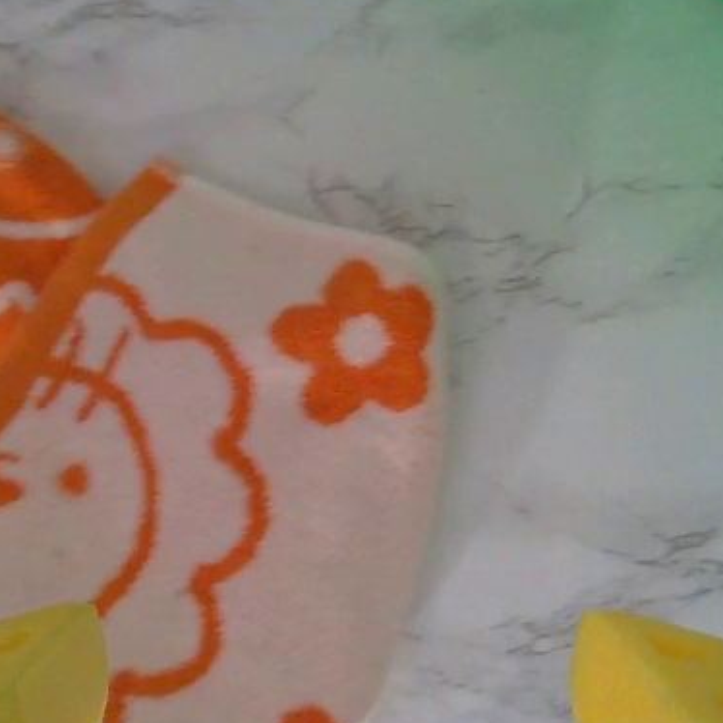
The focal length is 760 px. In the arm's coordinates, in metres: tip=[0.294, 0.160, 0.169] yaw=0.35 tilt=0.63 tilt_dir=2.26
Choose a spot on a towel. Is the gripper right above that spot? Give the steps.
Towel: pixel (155, 403)
Spot straight below the gripper: (457, 541)
Error right in the image ~ -0.091 m
Error up in the image ~ 0.043 m
Image right, in the arm's axes = (cos(yaw), sin(yaw)) = (cos(0.35), sin(0.35)) = (0.939, 0.343)
Image up, in the arm's axes = (-sin(yaw), cos(yaw)) = (-0.343, 0.939)
Move = error right * image right + error up * image up = -0.091 * (0.939, 0.343) + 0.043 * (-0.343, 0.939) = (-0.100, 0.009) m
New position = tip + move = (0.294, 0.160) + (-0.100, 0.009) = (0.194, 0.169) m
Length of the move = sqrt((-0.100)**2 + 0.009**2) = 0.100 m
Lined up (within 0.02 m)? 0.100 >= 0.02, so no
